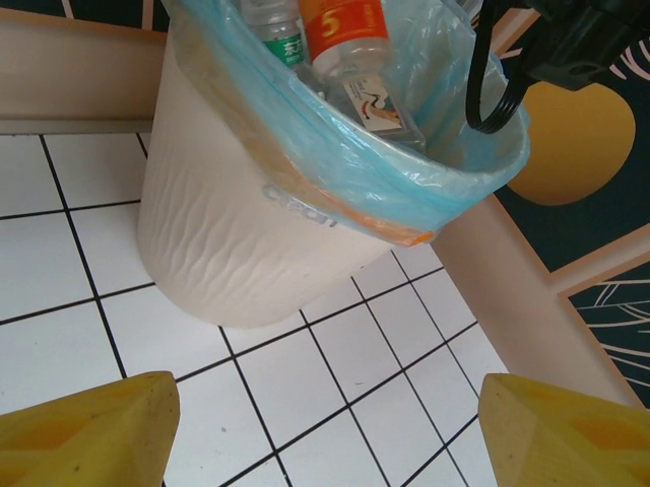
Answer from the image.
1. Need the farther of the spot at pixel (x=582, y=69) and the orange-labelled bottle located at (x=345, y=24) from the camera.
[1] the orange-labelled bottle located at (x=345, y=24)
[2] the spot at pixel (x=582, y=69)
[1] the orange-labelled bottle located at (x=345, y=24)
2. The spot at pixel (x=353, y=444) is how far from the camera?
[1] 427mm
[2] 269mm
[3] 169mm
[1] 427mm
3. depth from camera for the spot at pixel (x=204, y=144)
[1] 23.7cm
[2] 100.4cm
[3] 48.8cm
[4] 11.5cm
[1] 23.7cm
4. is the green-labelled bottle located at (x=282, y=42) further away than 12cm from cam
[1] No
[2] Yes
[2] Yes
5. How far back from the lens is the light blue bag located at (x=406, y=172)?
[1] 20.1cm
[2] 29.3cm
[1] 20.1cm
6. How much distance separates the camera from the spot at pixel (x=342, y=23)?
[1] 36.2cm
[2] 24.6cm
[2] 24.6cm
